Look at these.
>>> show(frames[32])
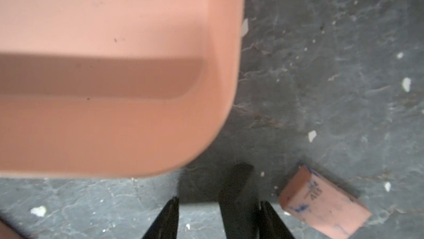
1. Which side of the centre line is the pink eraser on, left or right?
Right
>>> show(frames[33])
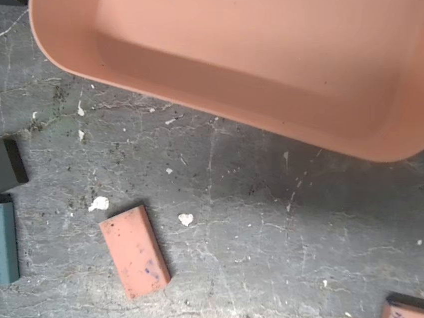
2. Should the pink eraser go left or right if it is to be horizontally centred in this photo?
Right
